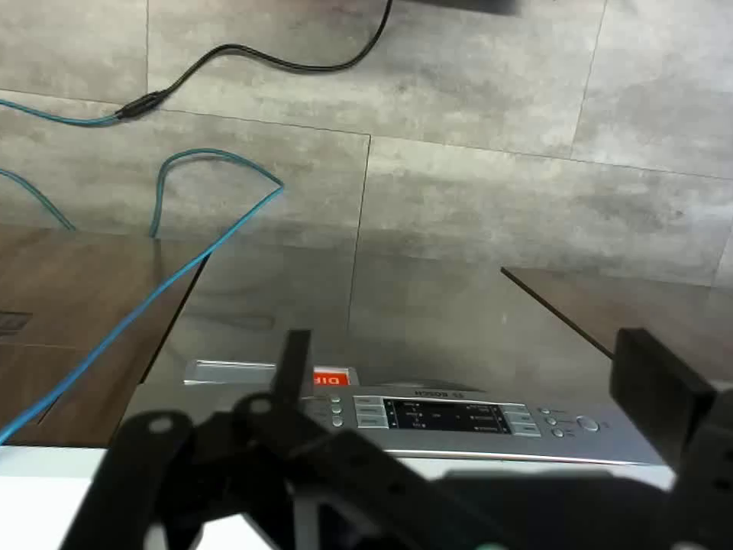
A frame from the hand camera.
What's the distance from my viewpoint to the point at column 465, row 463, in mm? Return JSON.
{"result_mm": 485}

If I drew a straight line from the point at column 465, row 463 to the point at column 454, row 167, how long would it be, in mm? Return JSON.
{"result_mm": 890}

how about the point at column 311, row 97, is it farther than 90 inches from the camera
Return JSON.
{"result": false}

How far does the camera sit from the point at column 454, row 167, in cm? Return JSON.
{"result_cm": 126.9}

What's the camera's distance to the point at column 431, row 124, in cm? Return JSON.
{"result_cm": 123.2}

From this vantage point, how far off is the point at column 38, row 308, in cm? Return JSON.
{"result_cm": 71.7}

